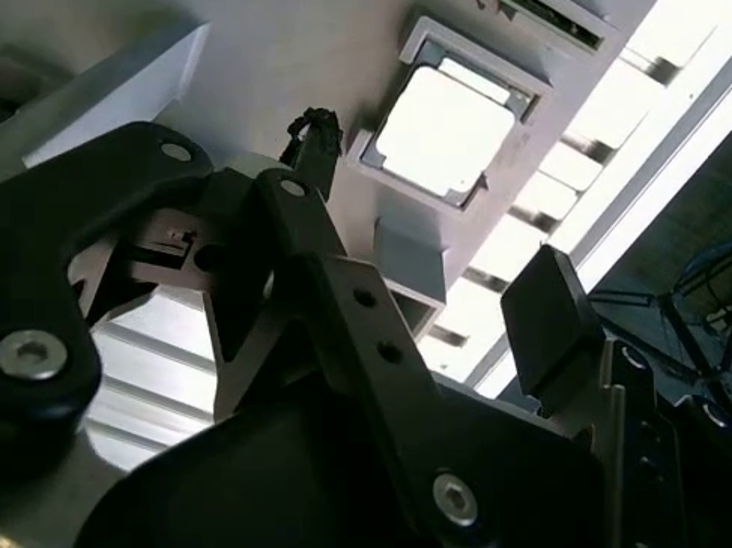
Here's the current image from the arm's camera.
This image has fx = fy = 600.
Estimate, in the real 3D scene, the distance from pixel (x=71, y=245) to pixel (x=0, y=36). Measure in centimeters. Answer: About 20.0 centimeters
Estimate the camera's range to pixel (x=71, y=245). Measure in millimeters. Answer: About 81 millimeters
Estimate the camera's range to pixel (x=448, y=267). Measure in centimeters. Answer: About 27.8 centimeters
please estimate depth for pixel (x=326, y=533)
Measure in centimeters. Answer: About 6.5 centimeters
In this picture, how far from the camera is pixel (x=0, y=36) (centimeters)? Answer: About 22.9 centimeters
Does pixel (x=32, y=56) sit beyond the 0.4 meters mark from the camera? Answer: No
